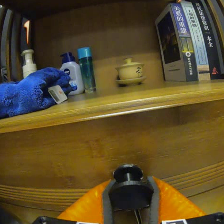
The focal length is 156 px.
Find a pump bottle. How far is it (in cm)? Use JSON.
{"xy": [28, 63], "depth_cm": 35.8}
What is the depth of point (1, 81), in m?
0.266
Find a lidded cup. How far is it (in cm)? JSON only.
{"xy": [129, 70], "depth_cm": 40.0}
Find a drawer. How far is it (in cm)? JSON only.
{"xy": [88, 151], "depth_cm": 14.1}
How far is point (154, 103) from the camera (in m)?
0.141
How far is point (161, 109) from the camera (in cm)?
13.9
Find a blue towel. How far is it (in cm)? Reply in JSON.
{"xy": [17, 94], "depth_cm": 16.8}
